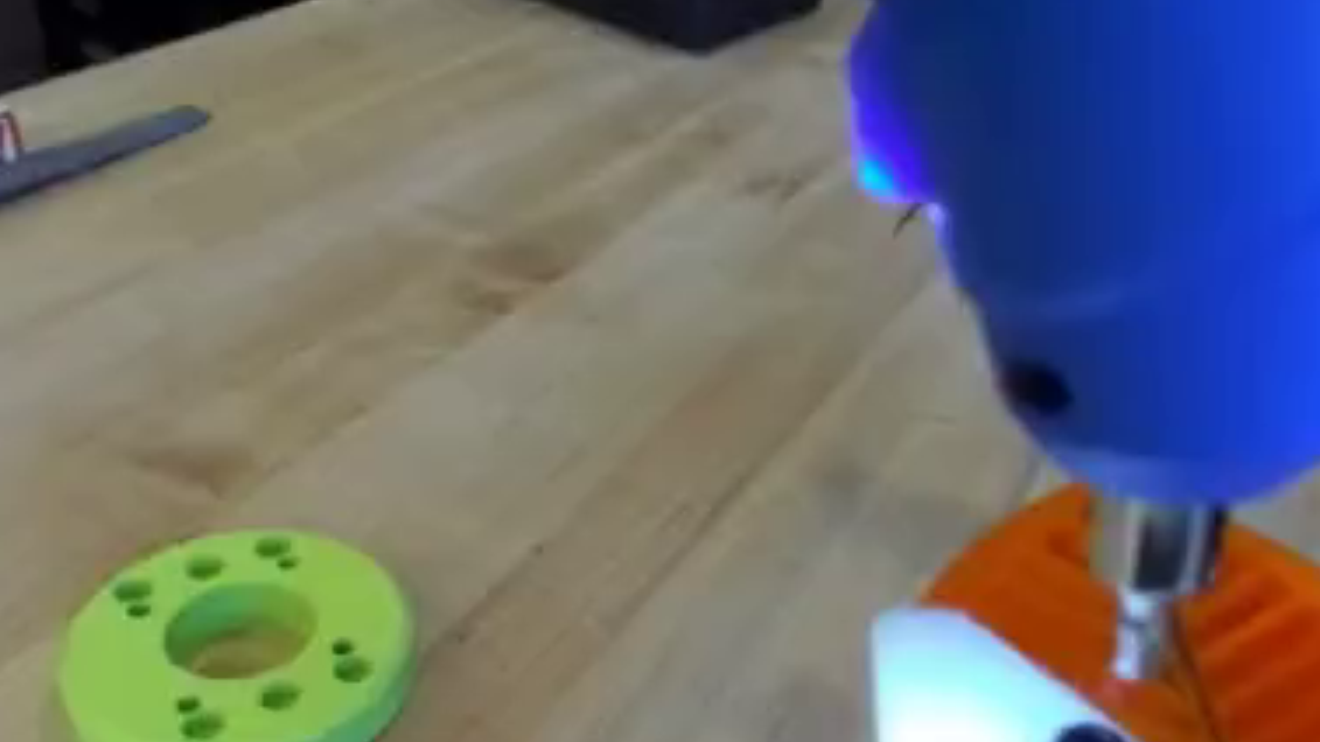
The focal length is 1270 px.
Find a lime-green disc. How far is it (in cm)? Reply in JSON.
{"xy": [236, 656], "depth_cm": 36.0}
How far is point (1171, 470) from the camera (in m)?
0.095
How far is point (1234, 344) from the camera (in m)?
0.085
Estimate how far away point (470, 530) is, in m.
0.423
